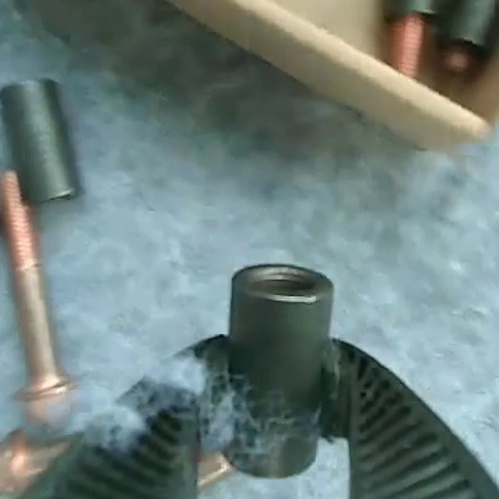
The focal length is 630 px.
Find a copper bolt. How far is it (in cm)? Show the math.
Pixel: (44, 394)
Edges: (29, 211), (47, 426)
Apparent span = sqrt((47 - 29)**2 + (426 - 211)**2) = 216 px
Actual span ~ 6.8 cm
Depth = focal length * actual span / apparent span = 630 * 6.8 / 216 = 19.8 cm
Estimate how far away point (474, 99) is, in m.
0.18
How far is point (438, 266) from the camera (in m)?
0.20
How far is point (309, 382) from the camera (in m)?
0.11
